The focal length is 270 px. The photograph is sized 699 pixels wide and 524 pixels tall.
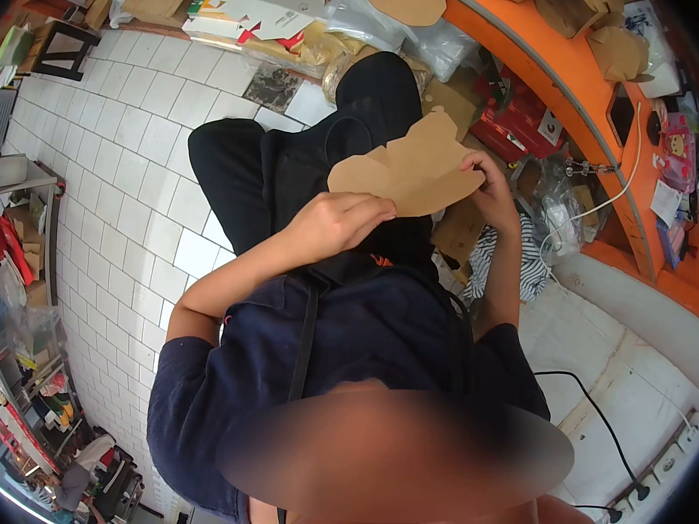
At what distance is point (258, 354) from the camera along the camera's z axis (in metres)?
0.222

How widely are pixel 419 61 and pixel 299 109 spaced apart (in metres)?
0.517

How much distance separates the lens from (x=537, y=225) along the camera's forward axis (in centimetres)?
71.6

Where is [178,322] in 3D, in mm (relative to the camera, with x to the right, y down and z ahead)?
(-232, 84, 307)

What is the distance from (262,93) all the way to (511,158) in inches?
38.11

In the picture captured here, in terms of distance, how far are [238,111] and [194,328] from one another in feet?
3.119

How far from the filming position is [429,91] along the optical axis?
2.233 ft

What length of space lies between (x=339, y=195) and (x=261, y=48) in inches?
29.64

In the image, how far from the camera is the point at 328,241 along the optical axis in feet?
0.866

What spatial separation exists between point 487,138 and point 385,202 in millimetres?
683

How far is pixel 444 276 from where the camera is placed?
3.909 ft

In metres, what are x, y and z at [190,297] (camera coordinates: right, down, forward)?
(-0.224, 0.051, 0.331)

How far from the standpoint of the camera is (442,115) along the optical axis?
14.00 inches

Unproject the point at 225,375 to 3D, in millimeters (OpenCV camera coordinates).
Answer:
(-108, 101, 205)

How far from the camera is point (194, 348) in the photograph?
0.777ft

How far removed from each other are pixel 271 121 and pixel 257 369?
980 mm

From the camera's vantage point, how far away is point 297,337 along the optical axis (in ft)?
0.756

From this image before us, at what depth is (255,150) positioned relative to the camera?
532 millimetres

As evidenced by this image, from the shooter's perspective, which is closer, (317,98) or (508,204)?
(508,204)
